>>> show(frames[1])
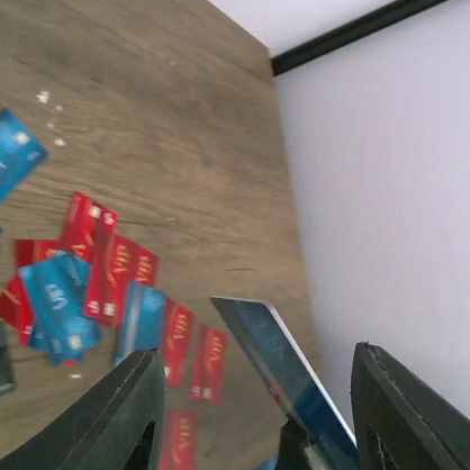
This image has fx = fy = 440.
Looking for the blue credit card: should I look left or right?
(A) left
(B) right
(A)
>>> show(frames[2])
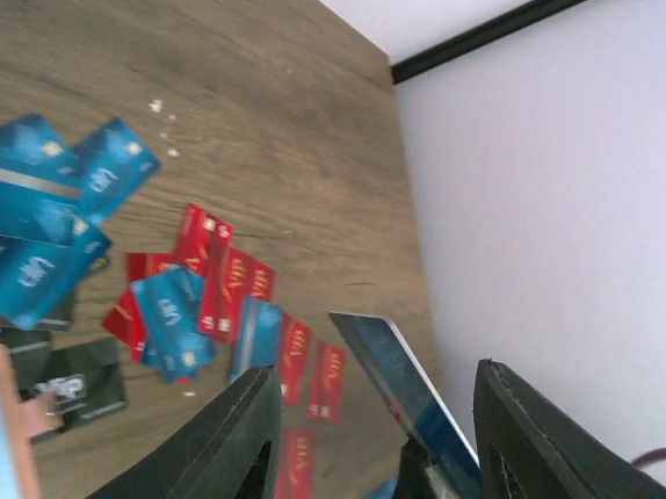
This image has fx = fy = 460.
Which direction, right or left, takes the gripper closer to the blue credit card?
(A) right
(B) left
(B)
